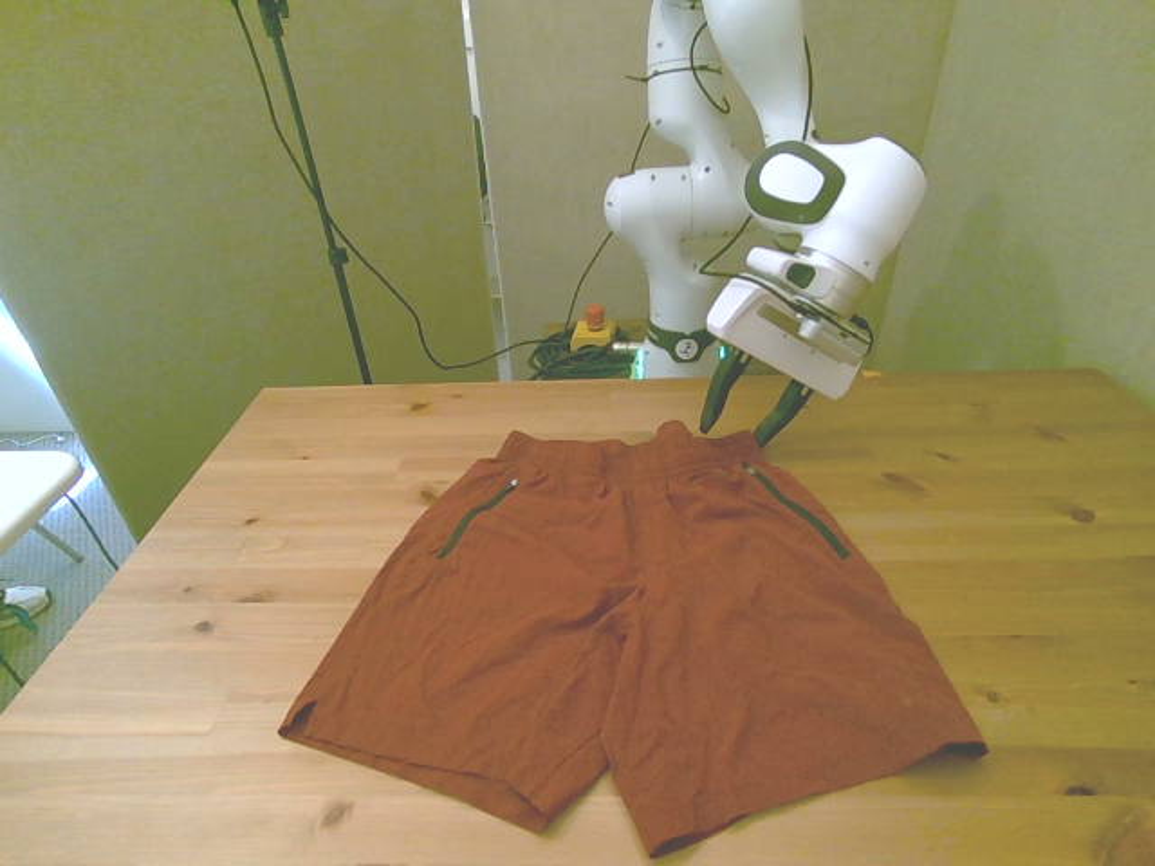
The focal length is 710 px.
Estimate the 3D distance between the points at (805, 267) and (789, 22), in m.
0.300
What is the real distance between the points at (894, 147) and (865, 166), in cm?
3.1
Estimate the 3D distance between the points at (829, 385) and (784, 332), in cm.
9.7
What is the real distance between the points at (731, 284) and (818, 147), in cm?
17.1
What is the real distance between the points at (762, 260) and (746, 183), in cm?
10.7
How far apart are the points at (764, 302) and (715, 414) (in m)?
0.130
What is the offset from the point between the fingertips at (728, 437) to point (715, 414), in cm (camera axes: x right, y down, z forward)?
-2.1, -2.6, -3.3
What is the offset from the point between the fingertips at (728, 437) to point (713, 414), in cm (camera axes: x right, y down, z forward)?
-2.3, -2.6, -3.4
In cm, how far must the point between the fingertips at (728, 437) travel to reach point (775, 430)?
5.5
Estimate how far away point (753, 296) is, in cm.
71.9
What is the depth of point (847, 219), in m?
0.718
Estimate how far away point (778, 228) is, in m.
0.775
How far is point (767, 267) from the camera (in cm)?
71.7
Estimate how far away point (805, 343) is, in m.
0.771
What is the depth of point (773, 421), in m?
0.817
